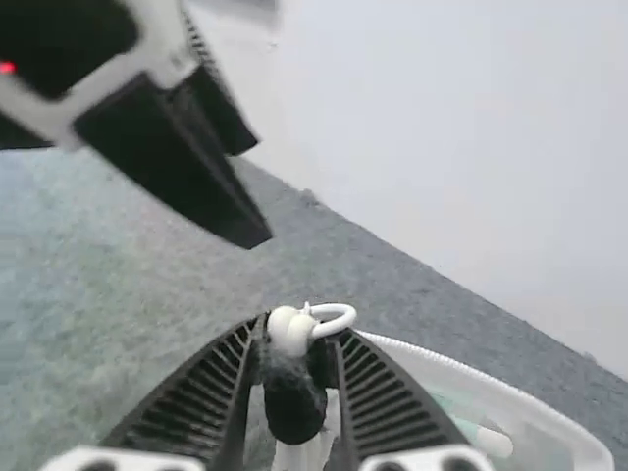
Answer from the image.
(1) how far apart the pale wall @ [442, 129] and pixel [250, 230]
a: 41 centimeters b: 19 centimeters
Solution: a
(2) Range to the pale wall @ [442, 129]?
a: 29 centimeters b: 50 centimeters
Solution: b
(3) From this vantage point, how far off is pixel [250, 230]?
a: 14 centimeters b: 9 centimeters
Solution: a
